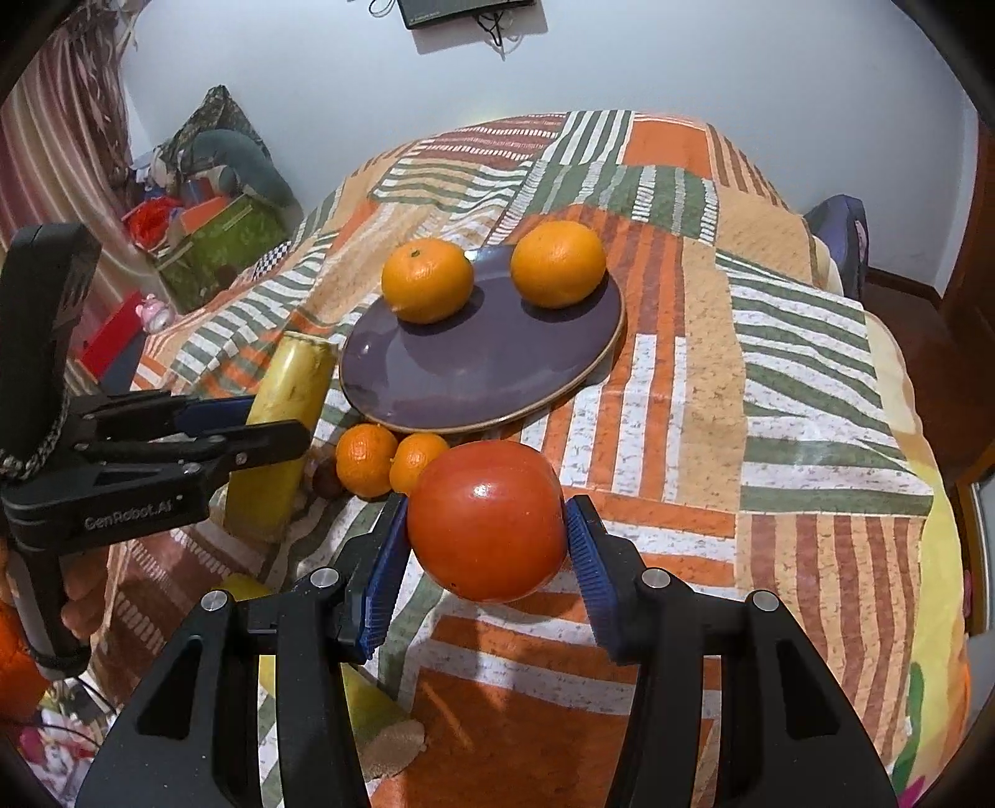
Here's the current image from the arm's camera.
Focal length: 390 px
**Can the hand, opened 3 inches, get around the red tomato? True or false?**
true

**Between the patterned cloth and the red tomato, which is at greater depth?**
patterned cloth

